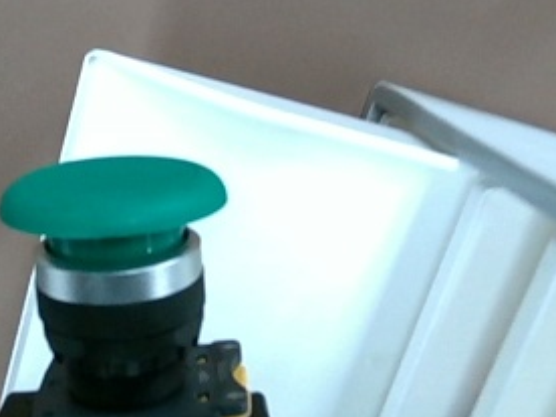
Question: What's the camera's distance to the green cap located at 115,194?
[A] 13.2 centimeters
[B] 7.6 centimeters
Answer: [A]

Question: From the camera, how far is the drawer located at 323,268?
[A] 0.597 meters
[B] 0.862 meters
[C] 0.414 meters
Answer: [C]

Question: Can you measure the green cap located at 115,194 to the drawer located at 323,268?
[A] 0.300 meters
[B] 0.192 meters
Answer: [A]

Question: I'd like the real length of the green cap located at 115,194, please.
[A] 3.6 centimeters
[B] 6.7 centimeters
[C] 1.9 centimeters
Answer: [A]

